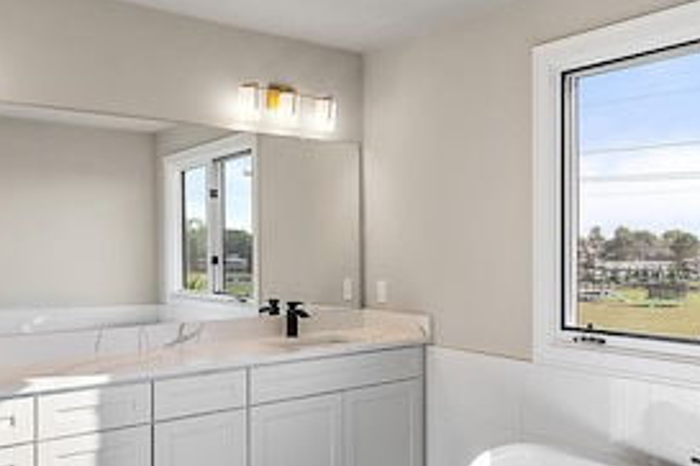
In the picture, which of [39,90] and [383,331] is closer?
[39,90]

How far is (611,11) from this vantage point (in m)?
2.86

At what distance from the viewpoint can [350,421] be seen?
135 inches

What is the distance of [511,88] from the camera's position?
10.8ft

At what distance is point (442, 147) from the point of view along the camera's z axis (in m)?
3.64

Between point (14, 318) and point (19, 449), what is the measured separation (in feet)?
2.26

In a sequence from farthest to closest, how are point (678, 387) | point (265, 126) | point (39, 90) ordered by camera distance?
point (265, 126) > point (39, 90) > point (678, 387)

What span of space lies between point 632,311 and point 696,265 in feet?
1.15

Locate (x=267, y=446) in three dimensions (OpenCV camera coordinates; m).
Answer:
(-0.34, 0.92, 3.19)

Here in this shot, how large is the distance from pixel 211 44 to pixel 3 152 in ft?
3.51

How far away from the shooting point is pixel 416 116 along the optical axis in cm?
380

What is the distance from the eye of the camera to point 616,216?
9.82ft

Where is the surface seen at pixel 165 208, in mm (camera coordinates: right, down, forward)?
(-837, -109, 3539)

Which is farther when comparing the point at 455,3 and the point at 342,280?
the point at 342,280

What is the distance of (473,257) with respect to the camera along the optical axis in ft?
11.3

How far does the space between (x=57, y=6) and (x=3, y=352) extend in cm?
144

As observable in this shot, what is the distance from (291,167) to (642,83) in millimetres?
1806

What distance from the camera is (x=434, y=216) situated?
12.0 ft

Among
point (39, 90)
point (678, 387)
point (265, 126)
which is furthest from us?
point (265, 126)

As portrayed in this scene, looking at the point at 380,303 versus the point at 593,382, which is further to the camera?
the point at 380,303

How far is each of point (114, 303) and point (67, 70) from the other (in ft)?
3.34

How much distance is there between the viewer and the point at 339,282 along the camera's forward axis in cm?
405

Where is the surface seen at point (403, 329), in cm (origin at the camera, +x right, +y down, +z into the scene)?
(29, 50, 382)
